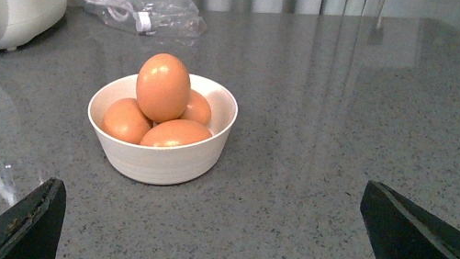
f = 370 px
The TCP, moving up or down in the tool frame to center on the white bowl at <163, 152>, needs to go 8.0 centimetres down.
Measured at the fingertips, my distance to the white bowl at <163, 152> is 14.9 centimetres.
